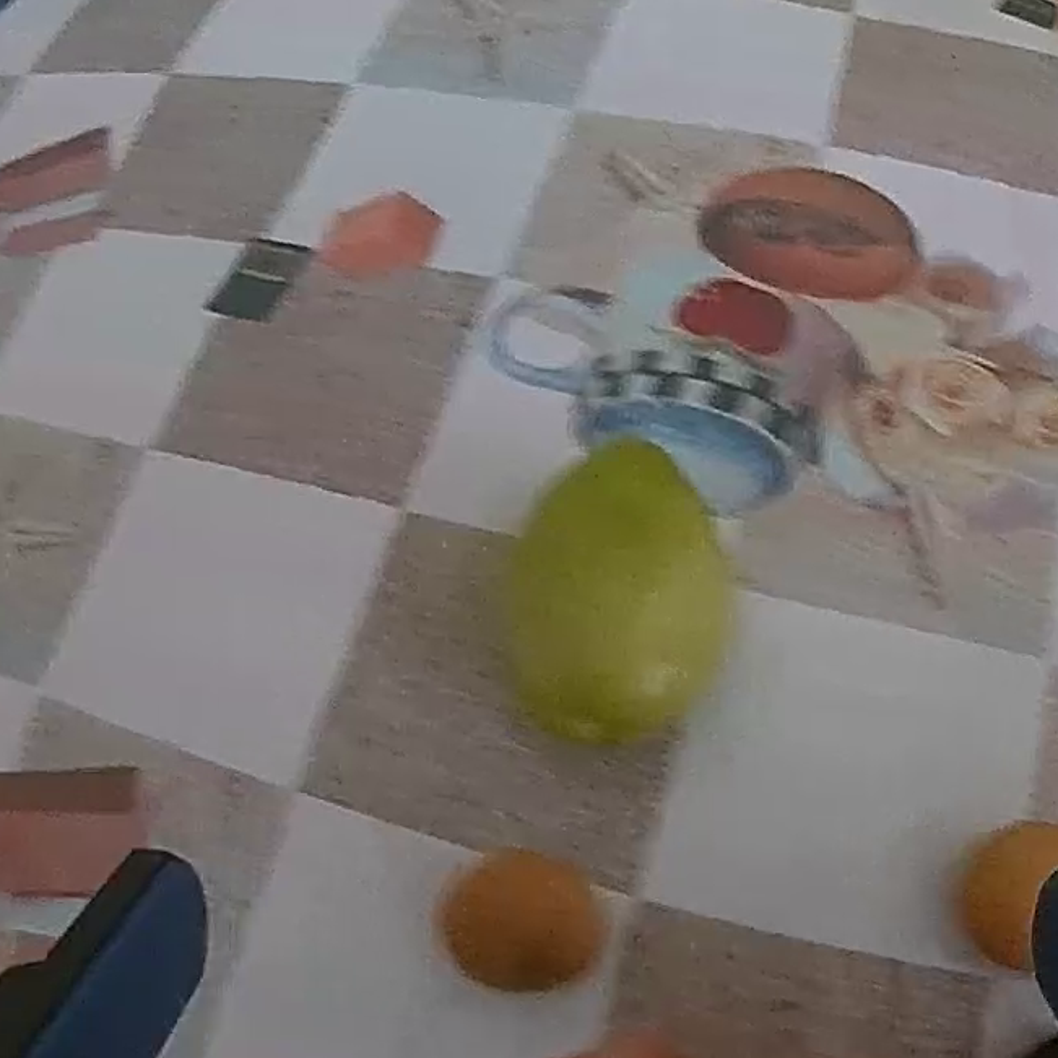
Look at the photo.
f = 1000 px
* **the green fruit at (624, 590) width estimate:** 3.7 cm
* **camera-to-green fruit at (624, 590) distance:** 15.6 cm
